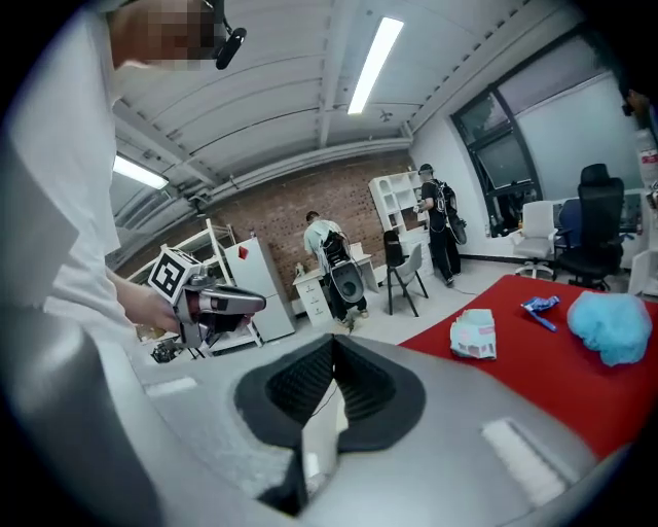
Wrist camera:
**Question:** distance camera pixel [411, 270]
Answer in meters. Leave out the unit.
**Answer:** 1.6

**Question:** What's the depth of pixel [268, 167] in this frame? Answer in meters. Leave out the unit.
**Answer:** 2.1

**Question:** Measured from the camera, is pixel [244, 161] farther than pixel [225, 300]?
**Answer:** Yes

